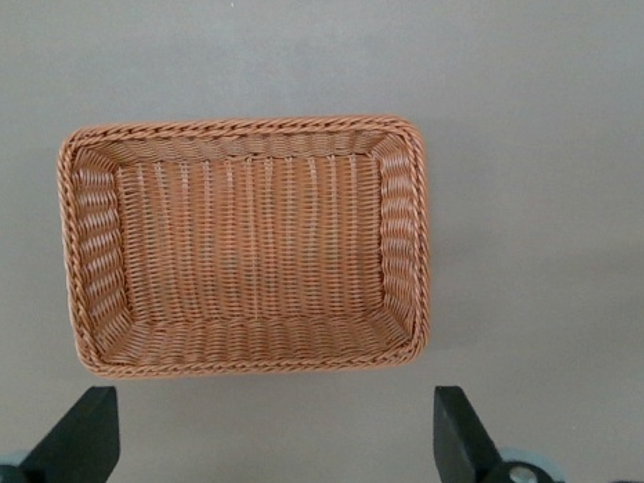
The brown basket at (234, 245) sits 16.0 inches from the gripper's fingertips.
